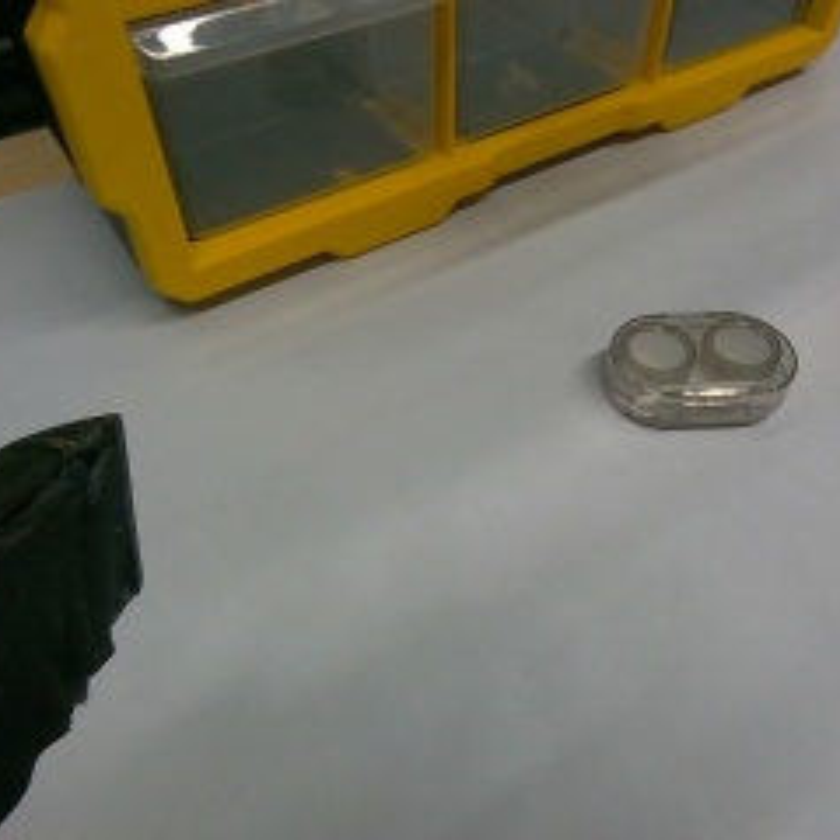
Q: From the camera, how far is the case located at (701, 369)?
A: Roughly 26.0 centimeters from the viewpoint.
